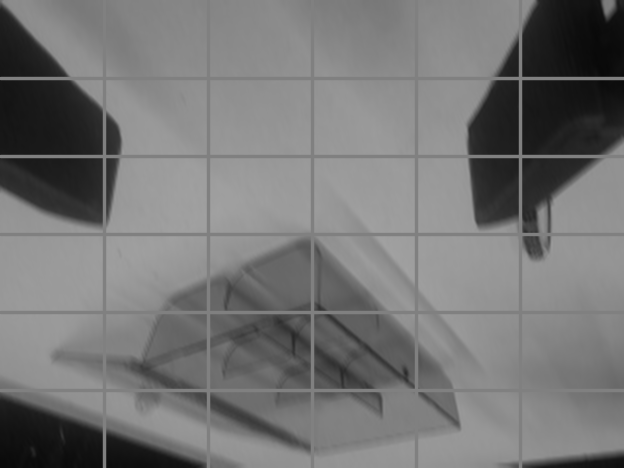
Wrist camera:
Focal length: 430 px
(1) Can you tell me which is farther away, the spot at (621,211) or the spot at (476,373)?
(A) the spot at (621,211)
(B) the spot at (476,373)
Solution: B
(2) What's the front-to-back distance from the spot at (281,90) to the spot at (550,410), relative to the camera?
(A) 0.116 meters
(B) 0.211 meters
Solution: B
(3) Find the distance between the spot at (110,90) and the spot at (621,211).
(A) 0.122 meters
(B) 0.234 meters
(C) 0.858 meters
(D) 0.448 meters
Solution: B
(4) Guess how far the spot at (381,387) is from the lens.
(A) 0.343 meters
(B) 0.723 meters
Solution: A
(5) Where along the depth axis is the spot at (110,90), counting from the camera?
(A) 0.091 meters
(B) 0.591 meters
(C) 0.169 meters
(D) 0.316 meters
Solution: C
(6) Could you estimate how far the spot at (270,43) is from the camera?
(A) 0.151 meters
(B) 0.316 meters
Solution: A
